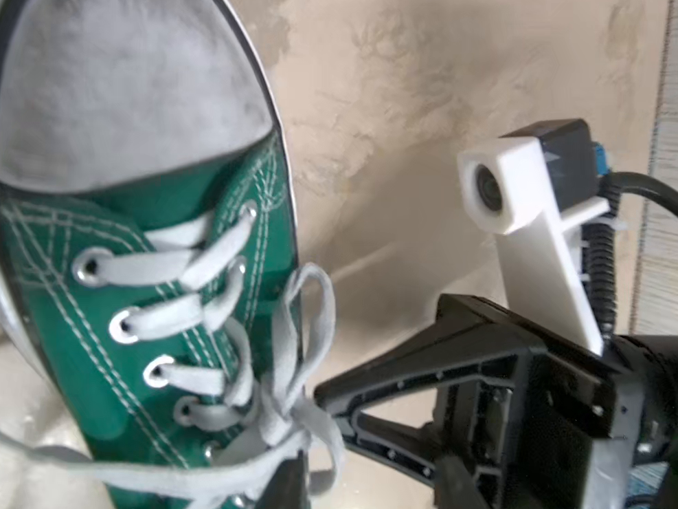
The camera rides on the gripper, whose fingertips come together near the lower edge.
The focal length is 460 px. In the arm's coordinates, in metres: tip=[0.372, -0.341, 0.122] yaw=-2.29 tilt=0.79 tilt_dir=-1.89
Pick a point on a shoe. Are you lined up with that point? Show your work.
Shoe: pixel (110, 157)
Spot straight below the gripper: (232, 379)
Error right in the image ~ -0.027 m
Error up in the image ~ 0.061 m
Image right, in the arm's axes = (cos(yaw), sin(yaw)) = (cos(-2.29), sin(-2.29)) = (-0.659, -0.752)
Image up, in the arm's axes = (-sin(yaw), cos(yaw)) = (0.752, -0.659)
Move = error right * image right + error up * image up = -0.027 * (-0.659, -0.752) + 0.061 * (0.752, -0.659) = (0.064, -0.020) m
Target = tip + move = (0.372, -0.341) + (0.064, -0.020) = (0.436, -0.361) m
Length of the move = sqrt(0.064**2 + (-0.020)**2) = 0.067 m
Lined up (within 0.02 m)? 0.067 >= 0.02, so no
